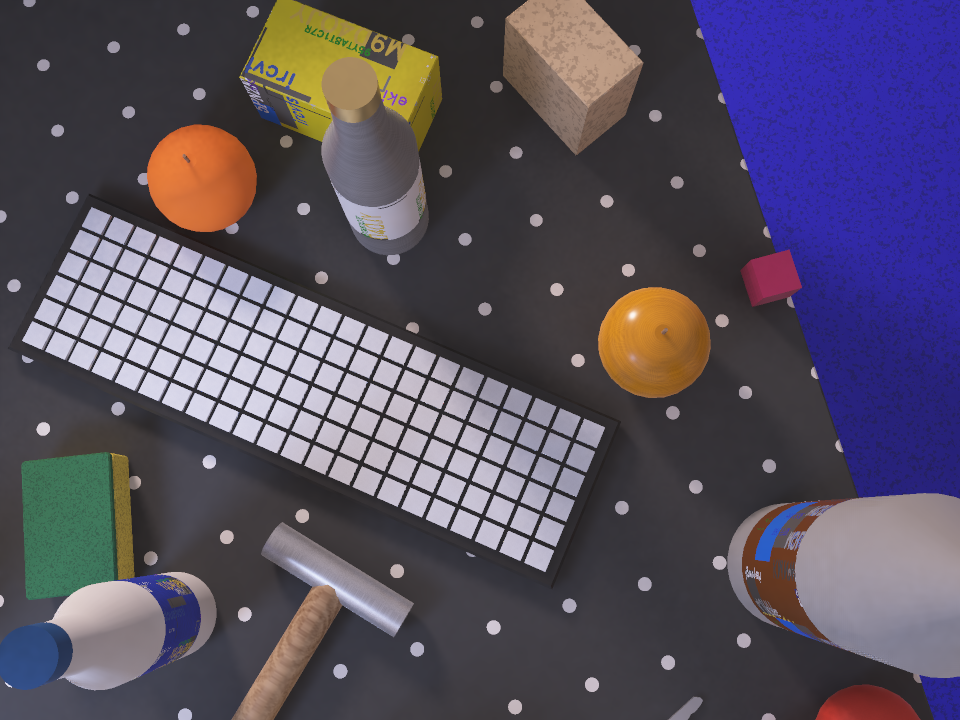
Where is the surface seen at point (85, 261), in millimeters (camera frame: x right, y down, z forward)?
(-292, -73, 729)

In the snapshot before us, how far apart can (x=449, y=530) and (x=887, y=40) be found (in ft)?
3.839

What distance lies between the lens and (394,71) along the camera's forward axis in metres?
0.694

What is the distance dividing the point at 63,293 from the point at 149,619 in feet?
0.915

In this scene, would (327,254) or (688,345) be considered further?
(327,254)

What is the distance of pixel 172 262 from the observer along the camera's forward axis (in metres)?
0.731

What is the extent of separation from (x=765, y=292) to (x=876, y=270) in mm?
800

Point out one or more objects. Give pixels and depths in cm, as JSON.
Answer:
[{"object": "bottle", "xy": [372, 161], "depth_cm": 58.4}, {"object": "box", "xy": [312, 48], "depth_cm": 69.7}]

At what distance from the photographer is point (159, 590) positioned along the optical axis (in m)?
0.611

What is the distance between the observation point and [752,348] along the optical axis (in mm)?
734

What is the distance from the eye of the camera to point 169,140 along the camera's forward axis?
69.4 cm

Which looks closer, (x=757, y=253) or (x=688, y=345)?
(x=688, y=345)

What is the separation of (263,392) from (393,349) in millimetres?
99

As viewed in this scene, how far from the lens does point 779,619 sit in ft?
2.052

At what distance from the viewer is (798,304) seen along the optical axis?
1410 millimetres

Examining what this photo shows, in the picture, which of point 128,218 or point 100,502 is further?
point 128,218

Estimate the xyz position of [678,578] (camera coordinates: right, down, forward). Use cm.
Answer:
(14.3, 15.7, 70.6)

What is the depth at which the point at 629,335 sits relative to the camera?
66.8cm
